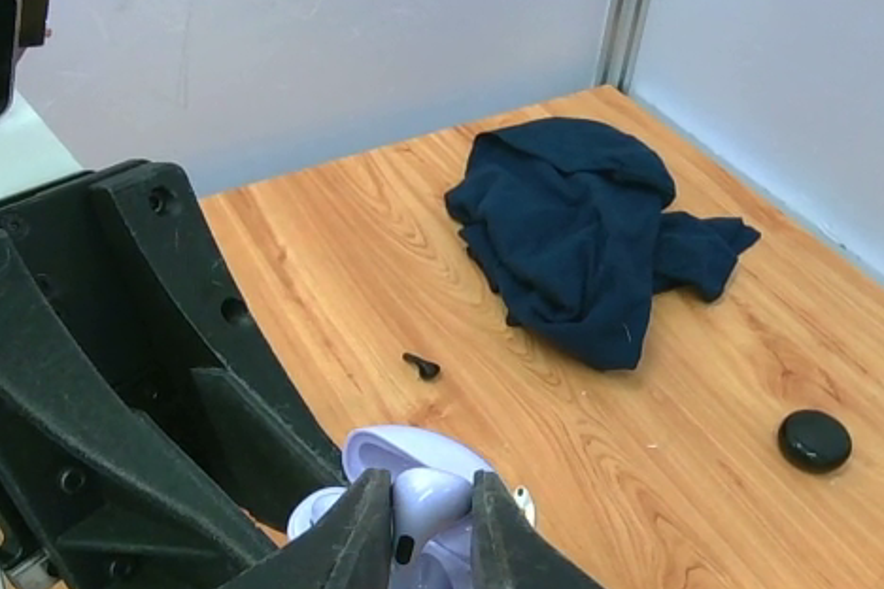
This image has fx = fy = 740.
Operator: Estimate the distance from the camera to the white earbud at 433,501. In centimeters, please.
Robot: 14.1 centimetres
